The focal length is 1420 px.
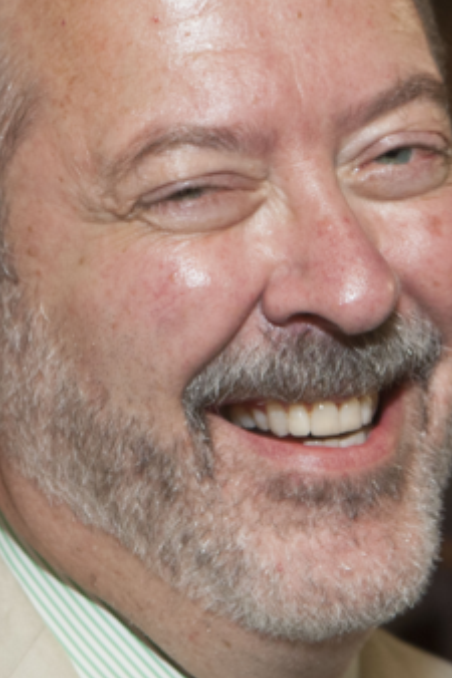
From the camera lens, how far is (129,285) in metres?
1.11

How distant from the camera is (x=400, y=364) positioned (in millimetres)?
1185

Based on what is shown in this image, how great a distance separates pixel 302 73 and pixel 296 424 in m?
0.28

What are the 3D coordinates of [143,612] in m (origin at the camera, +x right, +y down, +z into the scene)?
(-0.07, 0.22, 1.17)

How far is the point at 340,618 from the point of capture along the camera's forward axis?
3.66ft

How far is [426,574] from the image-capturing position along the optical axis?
46.1 inches

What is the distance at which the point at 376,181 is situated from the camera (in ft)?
3.85

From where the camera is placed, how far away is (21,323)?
1.16 m

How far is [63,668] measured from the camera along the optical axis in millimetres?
1156

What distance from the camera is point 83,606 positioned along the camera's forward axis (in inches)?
47.6

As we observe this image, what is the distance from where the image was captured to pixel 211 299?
1095mm

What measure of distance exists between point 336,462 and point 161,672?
0.75 ft

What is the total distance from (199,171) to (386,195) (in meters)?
0.18

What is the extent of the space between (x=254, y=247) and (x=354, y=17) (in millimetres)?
217

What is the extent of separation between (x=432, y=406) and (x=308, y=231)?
23cm

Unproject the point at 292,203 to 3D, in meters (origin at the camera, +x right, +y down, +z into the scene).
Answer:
(0.05, -0.11, 1.11)

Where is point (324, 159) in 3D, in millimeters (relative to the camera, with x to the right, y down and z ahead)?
(78, -143, 1124)

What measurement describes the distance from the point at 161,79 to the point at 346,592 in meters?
0.43
